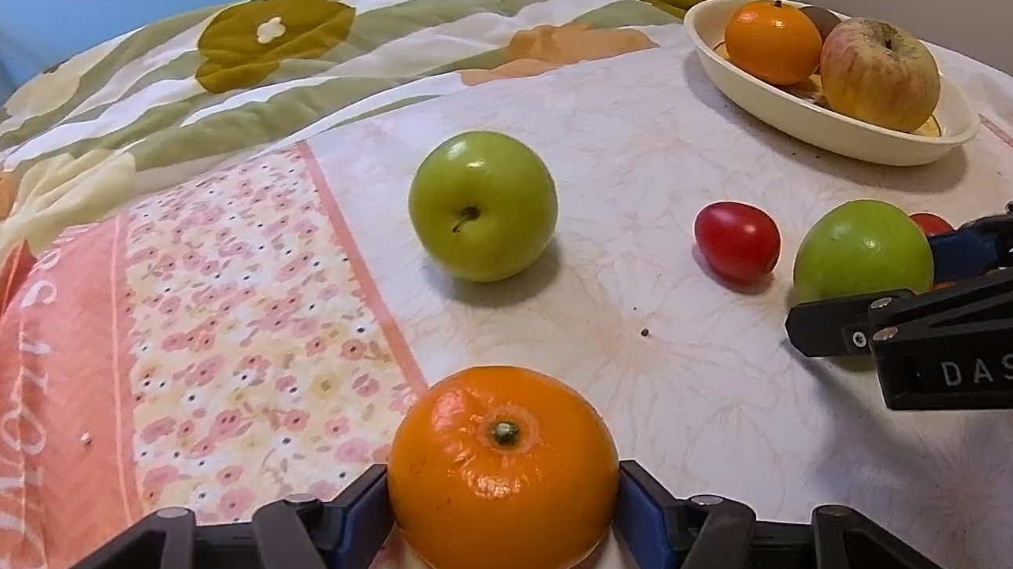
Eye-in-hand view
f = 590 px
Could a parallel gripper set to 3 in close around the green apple located at <482, 193>? Yes.
Tell me which of the green apple located at <482, 193> and the brown kiwi located at <819, 15> is more distant from the lens. The brown kiwi.
What is the distance between the camera and the orange located at <504, 470> (inches)? Approximately 5.1 in.
